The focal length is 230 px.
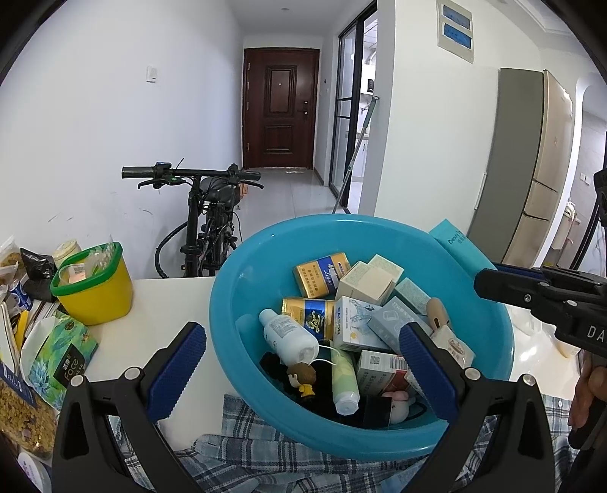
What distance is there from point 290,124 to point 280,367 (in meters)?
3.97

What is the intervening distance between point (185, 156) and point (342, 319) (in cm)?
155.6

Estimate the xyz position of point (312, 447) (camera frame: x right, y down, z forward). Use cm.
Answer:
(0.6, 11.9, 10.9)

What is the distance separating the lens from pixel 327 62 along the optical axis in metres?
2.45

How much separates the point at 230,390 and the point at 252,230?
1.98m

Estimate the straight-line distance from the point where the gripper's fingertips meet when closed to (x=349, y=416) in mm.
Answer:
122

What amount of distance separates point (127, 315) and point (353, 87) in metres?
2.47

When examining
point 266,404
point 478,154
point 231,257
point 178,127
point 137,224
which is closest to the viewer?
point 266,404

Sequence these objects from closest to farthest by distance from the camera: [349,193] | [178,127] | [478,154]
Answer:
[178,127], [478,154], [349,193]

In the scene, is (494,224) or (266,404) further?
(494,224)

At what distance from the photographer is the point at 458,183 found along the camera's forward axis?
54.18 inches

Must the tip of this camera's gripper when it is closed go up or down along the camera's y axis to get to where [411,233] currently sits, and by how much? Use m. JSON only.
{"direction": "up", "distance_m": 0.072}

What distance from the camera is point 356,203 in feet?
8.39

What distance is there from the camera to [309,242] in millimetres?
352

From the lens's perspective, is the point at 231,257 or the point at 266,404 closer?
the point at 266,404

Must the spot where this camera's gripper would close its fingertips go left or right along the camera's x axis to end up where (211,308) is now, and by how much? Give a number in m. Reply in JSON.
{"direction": "left", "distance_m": 0.082}

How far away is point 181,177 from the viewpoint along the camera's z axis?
1.964 ft

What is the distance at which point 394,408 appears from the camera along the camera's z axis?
0.18 m

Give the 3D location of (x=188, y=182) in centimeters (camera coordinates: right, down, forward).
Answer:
(-33.7, -21.8, 60.5)

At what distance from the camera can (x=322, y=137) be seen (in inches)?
125.26

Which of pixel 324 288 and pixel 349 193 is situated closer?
pixel 324 288

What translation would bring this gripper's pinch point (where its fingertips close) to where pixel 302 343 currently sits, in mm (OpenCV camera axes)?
(0, 45, 73)

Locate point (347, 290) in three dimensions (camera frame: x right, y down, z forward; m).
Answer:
(0.056, 0.044, 0.290)

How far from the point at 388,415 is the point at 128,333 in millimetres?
349

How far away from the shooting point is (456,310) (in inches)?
10.74

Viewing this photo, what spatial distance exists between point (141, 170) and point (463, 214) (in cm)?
202.1

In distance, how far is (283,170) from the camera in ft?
12.65
